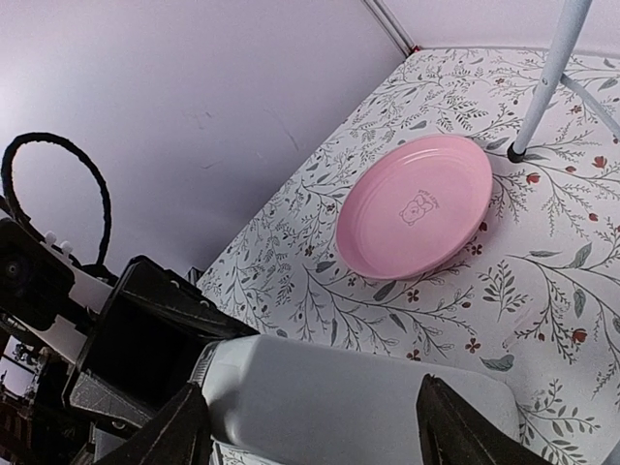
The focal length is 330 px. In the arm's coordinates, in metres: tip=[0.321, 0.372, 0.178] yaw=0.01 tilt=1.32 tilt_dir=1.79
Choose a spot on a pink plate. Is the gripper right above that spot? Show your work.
Pink plate: at (417, 203)
Where the gripper would land: (349, 410)
Offset right in the image: about 0.011 m
Offset up in the image: about 0.254 m
Image right, in the arm's axes = (cos(yaw), sin(yaw)) = (cos(0.01), sin(0.01)) = (1.000, 0.010)
Image up, in the arm's axes = (-sin(yaw), cos(yaw)) = (-0.010, 1.000)
Move = offset right * image right + offset up * image up = 0.011 * (1.000, 0.010) + 0.254 * (-0.010, 1.000) = (0.008, 0.254) m
Goal = tip + move = (0.321, 0.372) + (0.008, 0.254) = (0.329, 0.626) m
Length of the move = sqrt(0.008^2 + 0.254^2) = 0.254 m
Lined up (within 0.02 m)? 0.254 >= 0.02, so no
